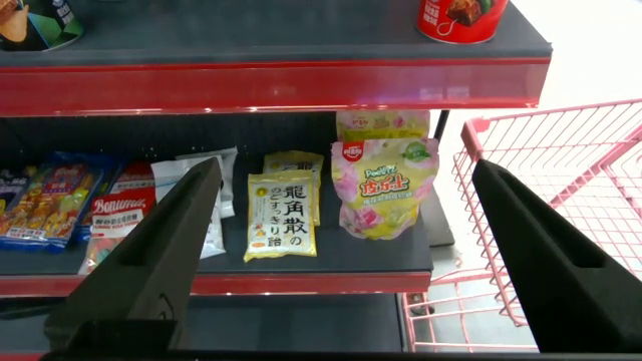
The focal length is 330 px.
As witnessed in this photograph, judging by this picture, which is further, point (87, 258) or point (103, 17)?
point (87, 258)

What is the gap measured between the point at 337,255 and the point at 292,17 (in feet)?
1.43

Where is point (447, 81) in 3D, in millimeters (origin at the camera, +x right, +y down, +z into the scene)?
(107, -83, 271)

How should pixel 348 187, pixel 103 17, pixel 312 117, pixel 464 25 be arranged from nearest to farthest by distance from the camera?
pixel 464 25
pixel 103 17
pixel 348 187
pixel 312 117

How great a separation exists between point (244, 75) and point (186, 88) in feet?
0.16

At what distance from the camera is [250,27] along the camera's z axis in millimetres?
291

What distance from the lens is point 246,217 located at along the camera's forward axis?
0.67 metres

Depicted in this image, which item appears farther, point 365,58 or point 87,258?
point 87,258

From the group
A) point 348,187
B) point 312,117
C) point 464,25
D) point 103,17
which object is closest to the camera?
point 464,25

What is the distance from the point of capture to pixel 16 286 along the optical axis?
0.60 m

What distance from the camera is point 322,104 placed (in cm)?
27.6

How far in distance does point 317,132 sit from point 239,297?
54.0 cm

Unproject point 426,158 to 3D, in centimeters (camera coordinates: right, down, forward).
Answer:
(17.5, -3.8, 53.3)

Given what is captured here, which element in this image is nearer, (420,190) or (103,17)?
(103,17)

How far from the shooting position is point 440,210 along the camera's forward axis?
1.22 m

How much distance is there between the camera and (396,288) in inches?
24.34

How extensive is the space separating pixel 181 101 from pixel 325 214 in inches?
17.59

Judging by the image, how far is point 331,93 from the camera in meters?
0.27

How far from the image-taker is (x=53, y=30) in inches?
10.55

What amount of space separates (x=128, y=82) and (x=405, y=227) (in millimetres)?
536

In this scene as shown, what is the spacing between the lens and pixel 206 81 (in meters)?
0.27

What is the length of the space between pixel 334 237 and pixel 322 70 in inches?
17.02

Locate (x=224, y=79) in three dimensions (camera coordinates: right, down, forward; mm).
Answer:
(-76, -83, 266)
